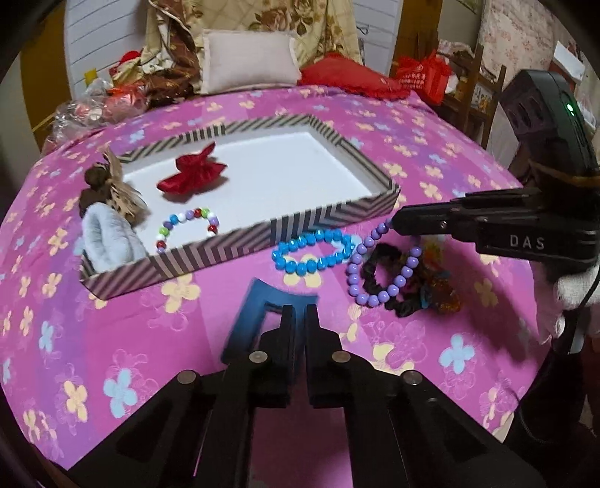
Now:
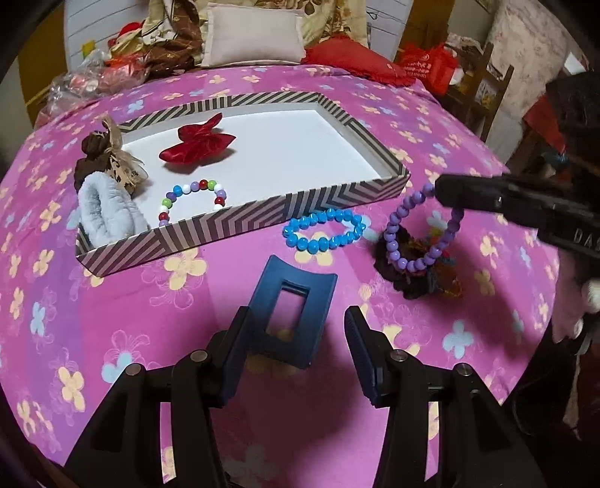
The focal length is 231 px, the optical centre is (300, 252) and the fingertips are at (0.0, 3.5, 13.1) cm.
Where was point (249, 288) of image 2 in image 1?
[238, 311]
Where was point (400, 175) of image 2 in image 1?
[389, 191]
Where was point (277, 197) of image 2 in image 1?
[262, 223]
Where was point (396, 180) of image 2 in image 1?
[385, 196]
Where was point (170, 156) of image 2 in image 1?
[166, 186]
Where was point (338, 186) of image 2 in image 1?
[323, 208]
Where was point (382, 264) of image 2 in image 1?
[371, 282]
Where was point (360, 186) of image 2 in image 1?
[347, 206]
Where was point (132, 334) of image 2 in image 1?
[131, 353]
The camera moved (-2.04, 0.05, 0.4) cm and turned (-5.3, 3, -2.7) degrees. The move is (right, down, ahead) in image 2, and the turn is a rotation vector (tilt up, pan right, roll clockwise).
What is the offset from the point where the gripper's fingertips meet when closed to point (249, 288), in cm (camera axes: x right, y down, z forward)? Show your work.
In image 1: (238, 311)
Lens distortion: too large to triangulate
Depth ≈ 17.0 cm
Right of the camera ≈ -3.9 cm
Down from the camera ≈ 2.8 cm
From the fingertips = (right, down, depth) - fingertips = (-3.9, 2.8, 17.0) - (0.0, 3.5, 13.1) = (-3.9, -0.7, 3.9) cm
Between the fingers? no
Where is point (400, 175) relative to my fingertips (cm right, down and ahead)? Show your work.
In image 1: (389, 191)
Lens distortion: too large to triangulate
Depth ≈ 23.6 cm
Right of the camera ≈ 11.5 cm
Down from the camera ≈ -8.8 cm
From the fingertips = (right, down, depth) - fingertips = (11.5, -8.8, 23.6) - (0.0, 3.5, 13.1) = (11.5, -12.3, 10.5) cm
Between the fingers? no
